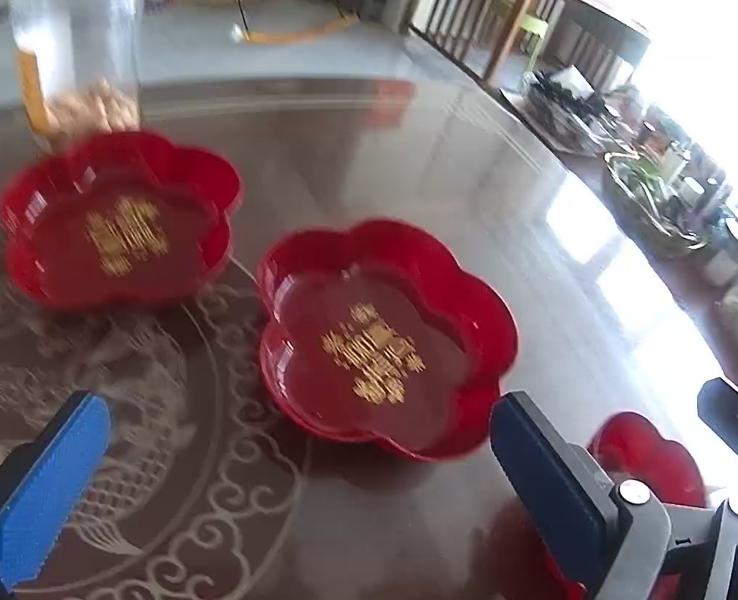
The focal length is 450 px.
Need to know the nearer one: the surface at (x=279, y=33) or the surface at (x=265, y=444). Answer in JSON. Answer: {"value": "surface at (x=265, y=444)"}
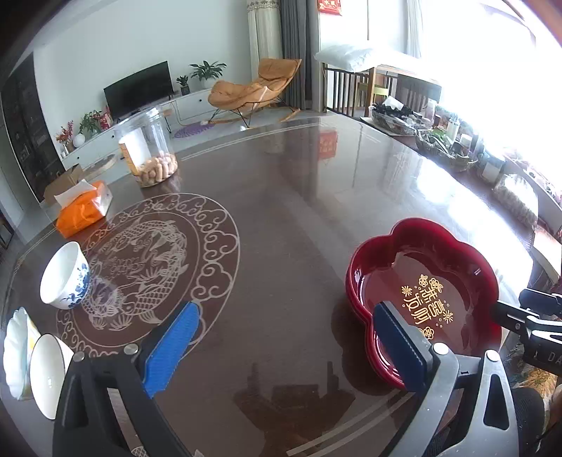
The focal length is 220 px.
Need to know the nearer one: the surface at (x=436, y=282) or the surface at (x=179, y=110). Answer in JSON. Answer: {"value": "surface at (x=436, y=282)"}
